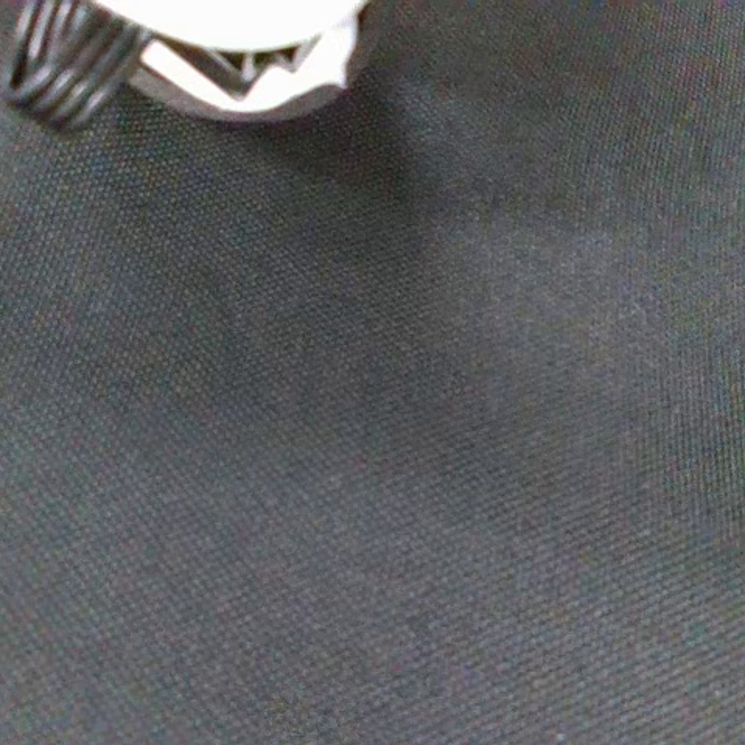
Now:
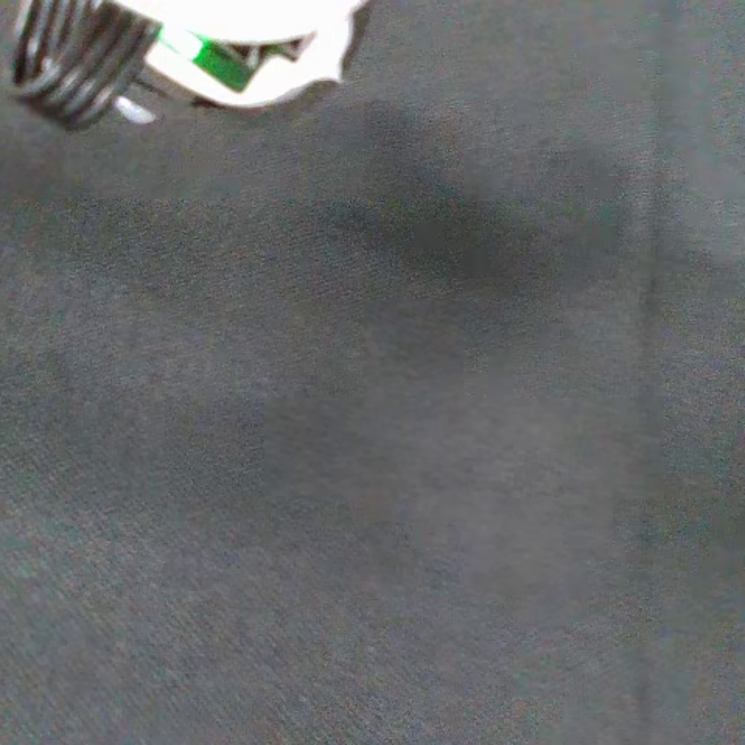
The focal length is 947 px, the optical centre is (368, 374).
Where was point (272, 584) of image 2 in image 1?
[479, 591]
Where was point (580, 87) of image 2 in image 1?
out of view
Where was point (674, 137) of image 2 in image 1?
out of view
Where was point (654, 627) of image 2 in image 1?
out of view
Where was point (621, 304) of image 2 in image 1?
out of view
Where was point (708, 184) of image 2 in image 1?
out of view
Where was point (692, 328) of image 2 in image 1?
out of view
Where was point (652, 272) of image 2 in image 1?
out of view
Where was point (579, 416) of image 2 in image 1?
out of view
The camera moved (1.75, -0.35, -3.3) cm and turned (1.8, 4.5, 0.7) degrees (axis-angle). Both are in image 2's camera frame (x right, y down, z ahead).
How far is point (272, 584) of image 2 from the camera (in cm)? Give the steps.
Match in image 1: (479, 591)
Lens distortion: small
Corrected for the turn = (479, 591) rotated by (-1.8, -4.5, -0.7) degrees = (408, 620)
Disparity in x = 408 - 272 = 136 px
Pixels from centre = 408 - 368 = 40 px
Depth = (focal length * move right - pixels from centre * move ahead) / disparity = (947 * 1.75 - 40 * (-3.3)) / 136 = (1657.25 - (-132)) / 136 = 1789.25 / 136 = 13.2 cm
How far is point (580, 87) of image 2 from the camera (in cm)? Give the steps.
Match in image 1: out of view, so can't triangulate
Depth: about 18.9 cm
